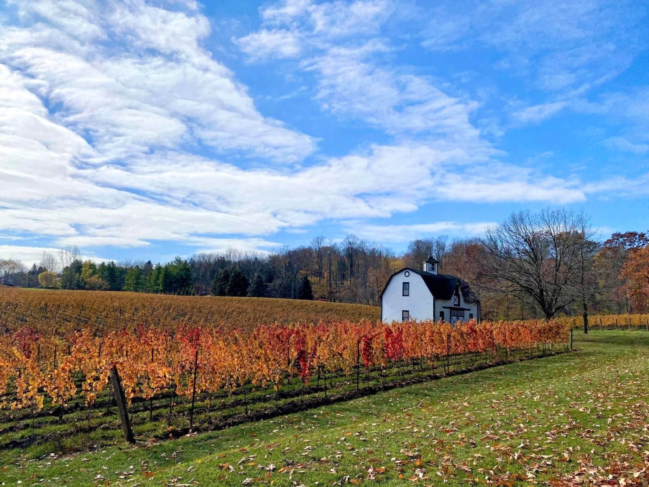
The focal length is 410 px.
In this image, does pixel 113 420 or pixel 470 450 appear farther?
pixel 113 420

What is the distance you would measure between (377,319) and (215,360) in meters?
40.3

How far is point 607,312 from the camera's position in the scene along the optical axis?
195 feet

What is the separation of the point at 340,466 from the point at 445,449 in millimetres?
1827

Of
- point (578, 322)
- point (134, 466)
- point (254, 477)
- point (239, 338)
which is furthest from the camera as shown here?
point (578, 322)

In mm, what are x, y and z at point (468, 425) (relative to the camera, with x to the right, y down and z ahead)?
(2882, 3628, 8133)

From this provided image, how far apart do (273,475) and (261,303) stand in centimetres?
4525

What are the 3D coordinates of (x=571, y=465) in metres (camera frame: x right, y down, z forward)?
(3.60, 3.23, 5.95)

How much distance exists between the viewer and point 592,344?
3014 centimetres

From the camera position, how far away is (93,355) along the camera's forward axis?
11.9 meters

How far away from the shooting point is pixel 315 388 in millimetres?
14297

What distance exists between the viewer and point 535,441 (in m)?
6.90

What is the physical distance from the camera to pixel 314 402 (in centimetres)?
1229

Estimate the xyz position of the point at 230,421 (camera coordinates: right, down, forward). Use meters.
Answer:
(-2.39, 4.52, 10.36)

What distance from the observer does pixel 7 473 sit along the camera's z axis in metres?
7.20

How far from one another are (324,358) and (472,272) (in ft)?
102

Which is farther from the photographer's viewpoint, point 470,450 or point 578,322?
point 578,322

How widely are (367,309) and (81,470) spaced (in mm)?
49508

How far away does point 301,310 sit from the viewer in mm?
49562

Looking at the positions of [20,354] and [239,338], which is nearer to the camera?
[20,354]

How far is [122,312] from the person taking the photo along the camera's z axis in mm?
34500

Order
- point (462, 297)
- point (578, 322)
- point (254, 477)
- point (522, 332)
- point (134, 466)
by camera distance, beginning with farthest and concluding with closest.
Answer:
point (578, 322) → point (462, 297) → point (522, 332) → point (134, 466) → point (254, 477)

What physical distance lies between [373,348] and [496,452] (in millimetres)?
10773
